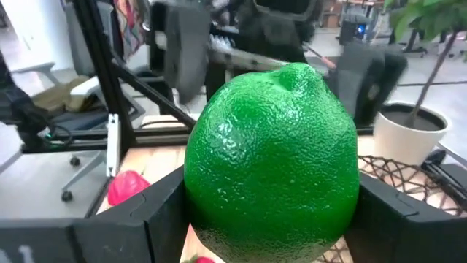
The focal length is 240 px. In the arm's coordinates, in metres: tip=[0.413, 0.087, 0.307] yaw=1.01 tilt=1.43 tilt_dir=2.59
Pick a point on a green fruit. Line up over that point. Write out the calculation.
Green fruit: at (271, 161)
Going straight down, the gripper lands at: (259, 173)
Error right in the image ≈ 0.001 m
Error up in the image ≈ -0.029 m, ignoring height (the point only appears above the landing spot because of the viewpoint)
Image right, in the arm's axes = (cos(yaw), sin(yaw)) = (cos(1.01), sin(1.01)) = (0.532, 0.847)
Image up, in the arm's axes = (-sin(yaw), cos(yaw)) = (-0.847, 0.532)
Move = error right × image right + error up × image up = 0.001 × (0.532, 0.847) + (-0.029) × (-0.847, 0.532) = (0.025, -0.015) m
Goal = tip + move = (0.413, 0.087) + (0.025, -0.015) = (0.438, 0.072) m
Length of the move = √(0.025² + (-0.015)²) = 0.029 m
Lined up before the move (within 0.02 m)? 0.029 ≥ 0.02, so no
